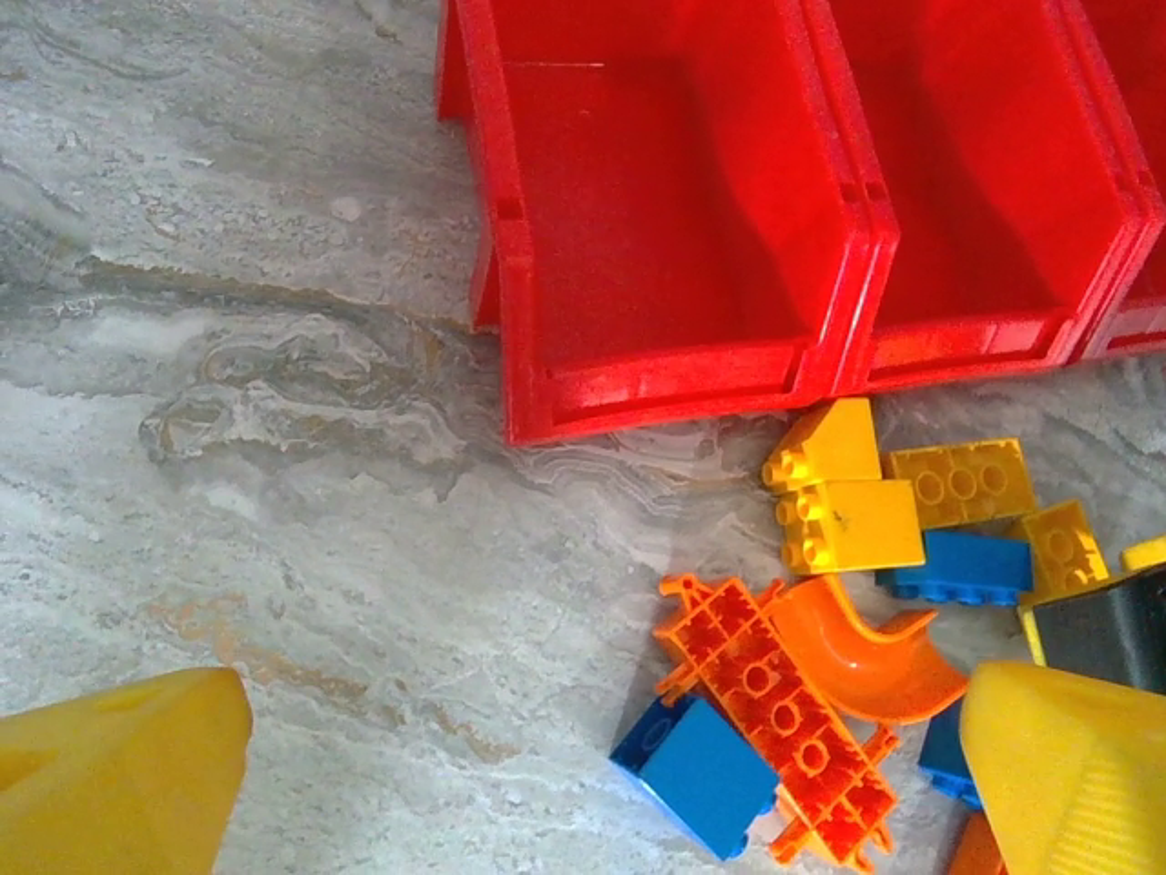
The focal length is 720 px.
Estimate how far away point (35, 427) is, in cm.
22.5
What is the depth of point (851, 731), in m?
0.269
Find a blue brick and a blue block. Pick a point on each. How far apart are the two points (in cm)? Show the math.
Blue brick: at (940, 757), depth ≈ 26.5 cm
Blue block: at (682, 751), depth ≈ 22.1 cm
Difference across the image ≈ 10.5 cm
Depth difference = 26.5 − 22.1 = 4.4 cm
Distance = √(difference across the image² + depth difference²) = √(10.5² + 4.4²) = 11.4 cm
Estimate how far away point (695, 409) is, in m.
0.251
